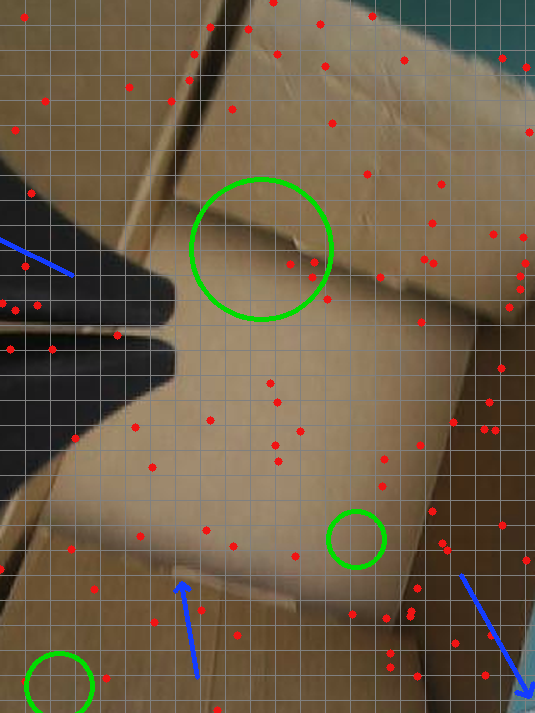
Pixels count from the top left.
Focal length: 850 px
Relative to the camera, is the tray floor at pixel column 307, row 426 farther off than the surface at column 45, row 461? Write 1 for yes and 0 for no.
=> 1
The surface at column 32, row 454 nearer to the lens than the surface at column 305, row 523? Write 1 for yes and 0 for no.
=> 1
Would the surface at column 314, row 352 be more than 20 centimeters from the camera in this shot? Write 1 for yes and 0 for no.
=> 1
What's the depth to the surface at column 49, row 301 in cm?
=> 8.8
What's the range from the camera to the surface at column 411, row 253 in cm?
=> 38.6
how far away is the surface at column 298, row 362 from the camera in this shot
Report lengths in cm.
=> 42.2
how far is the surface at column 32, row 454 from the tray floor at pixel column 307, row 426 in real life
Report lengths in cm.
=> 33.9
